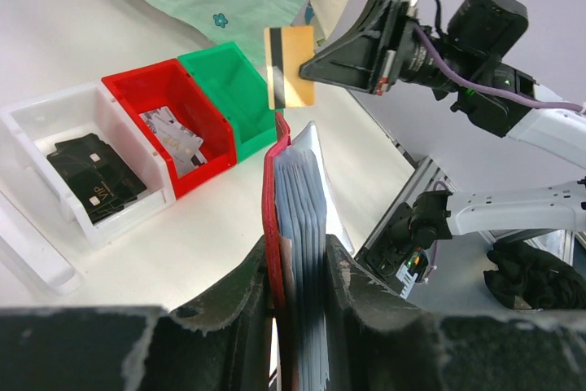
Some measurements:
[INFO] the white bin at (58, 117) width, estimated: 12 cm.
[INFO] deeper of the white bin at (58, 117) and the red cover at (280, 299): The white bin.
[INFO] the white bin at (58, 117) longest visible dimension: 18 cm.
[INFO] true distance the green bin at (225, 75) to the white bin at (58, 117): 28 cm.
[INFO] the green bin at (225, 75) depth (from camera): 64 cm.
